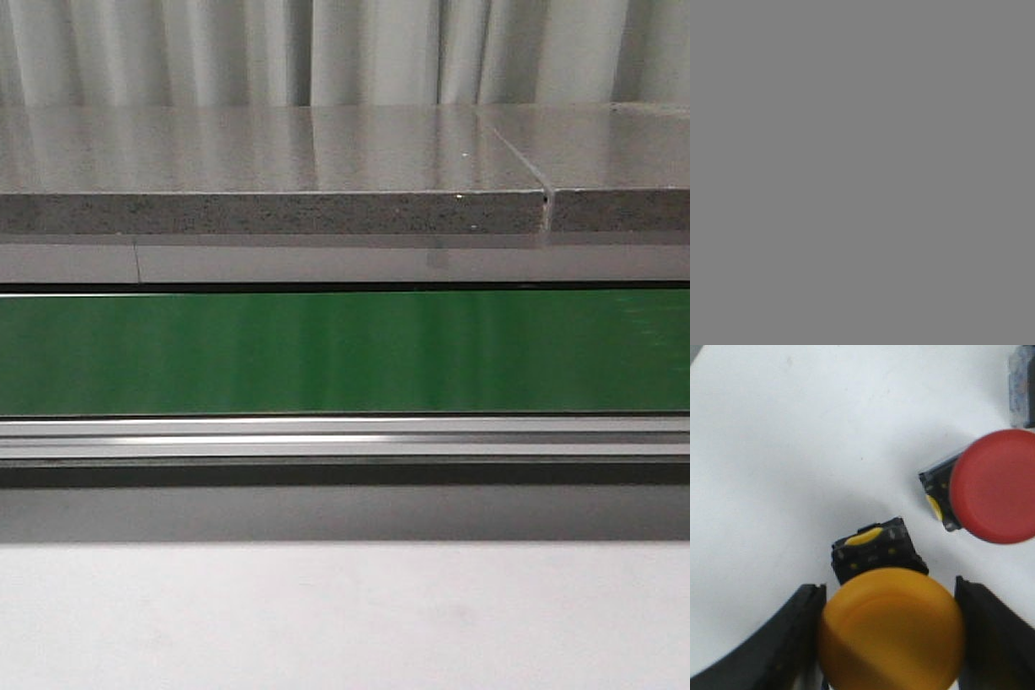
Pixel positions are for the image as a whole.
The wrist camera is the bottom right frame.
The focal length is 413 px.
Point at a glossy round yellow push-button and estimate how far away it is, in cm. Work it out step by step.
Location: (890, 650)
Edge pixels: (819, 641), (963, 641)
Size in the image = 963 − 819 = 144 px
Real size ≈ 3.8 cm
Distance from the camera = focal length × real size / size in the image = 413 × 3.8 / 144 = 10.9 cm
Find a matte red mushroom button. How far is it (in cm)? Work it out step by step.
Location: (1006, 485)
Edge pixels: (973, 443), (1030, 538)
Size in the image = √((1030 − 973)² + (538 − 443)²) = 111 px
Real size ≈ 3.7 cm
Distance from the camera = focal length × real size / size in the image = 413 × 3.7 / 111 = 13.8 cm
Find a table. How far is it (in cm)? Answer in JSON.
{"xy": [788, 460], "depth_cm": 20.2}
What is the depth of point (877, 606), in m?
0.11
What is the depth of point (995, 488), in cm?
13.3
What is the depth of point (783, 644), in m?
0.09
